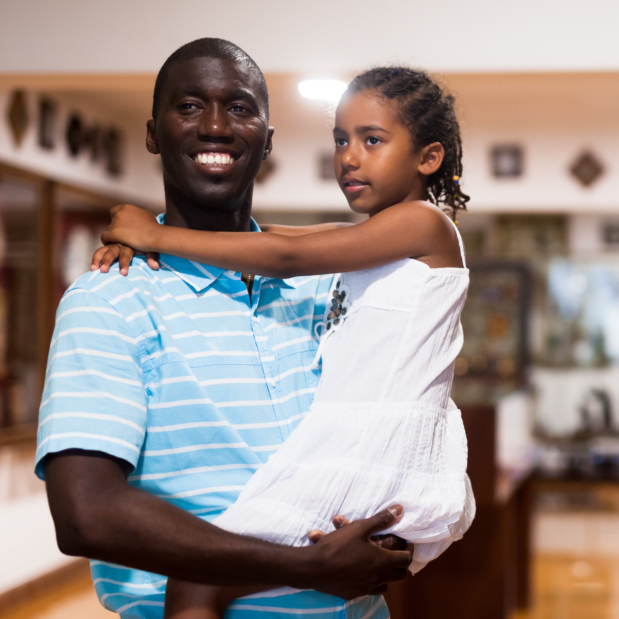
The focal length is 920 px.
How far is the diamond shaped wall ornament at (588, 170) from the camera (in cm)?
619.1
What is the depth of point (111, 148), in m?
6.102
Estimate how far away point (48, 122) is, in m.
5.188
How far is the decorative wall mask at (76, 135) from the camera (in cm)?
550.4
